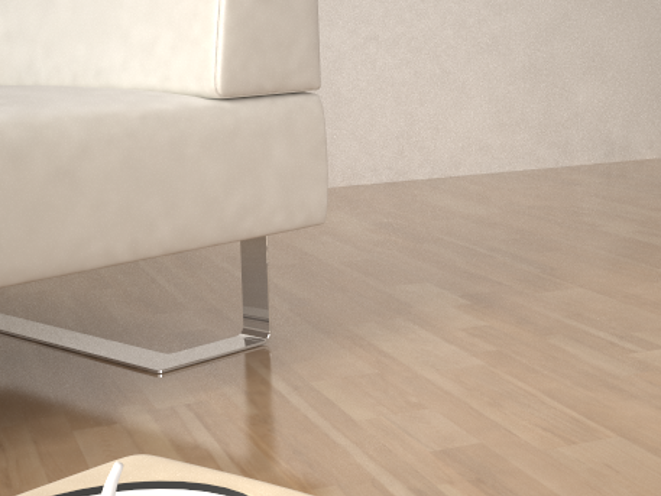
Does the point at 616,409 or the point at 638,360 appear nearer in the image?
the point at 616,409

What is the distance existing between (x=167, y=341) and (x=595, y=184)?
5.90ft

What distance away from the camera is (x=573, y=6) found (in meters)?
3.82

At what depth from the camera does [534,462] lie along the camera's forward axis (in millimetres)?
1372

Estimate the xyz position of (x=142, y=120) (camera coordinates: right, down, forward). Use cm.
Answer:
(-23, -16, 156)

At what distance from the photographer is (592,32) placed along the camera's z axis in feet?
12.6

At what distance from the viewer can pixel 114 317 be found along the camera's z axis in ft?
7.08

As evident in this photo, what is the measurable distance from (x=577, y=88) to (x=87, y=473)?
12.3ft

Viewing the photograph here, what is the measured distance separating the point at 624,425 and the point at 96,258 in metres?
0.64

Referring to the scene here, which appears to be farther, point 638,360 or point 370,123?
point 370,123

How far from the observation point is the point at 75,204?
1.50 metres

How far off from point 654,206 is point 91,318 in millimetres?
1471

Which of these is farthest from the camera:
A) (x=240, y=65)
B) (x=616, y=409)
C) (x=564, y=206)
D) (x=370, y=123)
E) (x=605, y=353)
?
(x=370, y=123)

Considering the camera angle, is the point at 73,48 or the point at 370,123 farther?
the point at 370,123

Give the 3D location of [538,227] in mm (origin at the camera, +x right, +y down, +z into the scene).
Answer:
(461, -44, 2806)

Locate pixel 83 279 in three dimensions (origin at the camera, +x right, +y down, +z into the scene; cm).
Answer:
(-46, 5, 249)

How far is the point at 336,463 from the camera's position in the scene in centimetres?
141

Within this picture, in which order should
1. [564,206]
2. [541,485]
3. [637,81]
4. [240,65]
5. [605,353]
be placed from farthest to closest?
[637,81] → [564,206] → [605,353] → [240,65] → [541,485]

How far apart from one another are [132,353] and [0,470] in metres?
0.46

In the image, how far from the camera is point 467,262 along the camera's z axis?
2.46m

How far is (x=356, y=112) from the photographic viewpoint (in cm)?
365

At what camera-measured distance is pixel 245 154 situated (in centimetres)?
167

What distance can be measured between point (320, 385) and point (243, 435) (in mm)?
204
